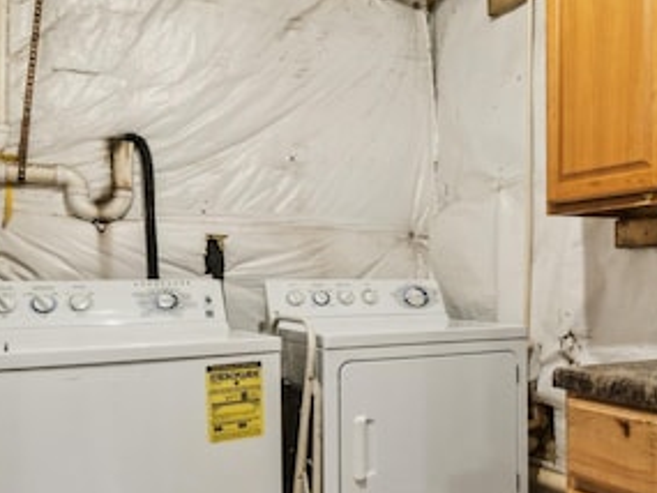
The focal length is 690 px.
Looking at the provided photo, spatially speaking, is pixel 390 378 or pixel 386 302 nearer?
pixel 390 378

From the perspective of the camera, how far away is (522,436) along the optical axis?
84.9 inches

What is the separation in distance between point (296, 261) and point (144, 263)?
0.54 m

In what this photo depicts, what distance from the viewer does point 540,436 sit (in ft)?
7.41

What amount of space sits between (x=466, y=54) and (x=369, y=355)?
4.58 feet

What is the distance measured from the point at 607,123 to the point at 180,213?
159 centimetres

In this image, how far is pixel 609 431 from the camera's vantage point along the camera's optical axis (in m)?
1.12

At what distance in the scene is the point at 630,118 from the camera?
1.50 m

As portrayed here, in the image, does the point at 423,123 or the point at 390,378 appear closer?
the point at 390,378

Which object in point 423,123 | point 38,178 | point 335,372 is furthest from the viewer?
point 423,123

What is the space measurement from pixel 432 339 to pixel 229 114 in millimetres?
1218

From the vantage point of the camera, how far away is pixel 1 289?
201 centimetres

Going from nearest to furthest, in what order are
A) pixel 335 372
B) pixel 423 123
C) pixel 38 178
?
pixel 335 372
pixel 38 178
pixel 423 123

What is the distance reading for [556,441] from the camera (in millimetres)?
2208

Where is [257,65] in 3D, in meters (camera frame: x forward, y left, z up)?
(2.75, 0.25, 0.69)

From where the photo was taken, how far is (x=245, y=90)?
2730 mm

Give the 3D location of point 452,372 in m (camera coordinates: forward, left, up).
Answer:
(2.06, -0.38, -0.38)

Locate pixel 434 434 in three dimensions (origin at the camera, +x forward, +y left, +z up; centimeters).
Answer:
(203, -32, -56)

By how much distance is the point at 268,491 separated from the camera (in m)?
1.86

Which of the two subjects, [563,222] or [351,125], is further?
[351,125]

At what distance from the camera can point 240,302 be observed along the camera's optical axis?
106 inches

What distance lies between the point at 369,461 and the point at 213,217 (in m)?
1.14

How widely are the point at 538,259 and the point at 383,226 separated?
0.80m
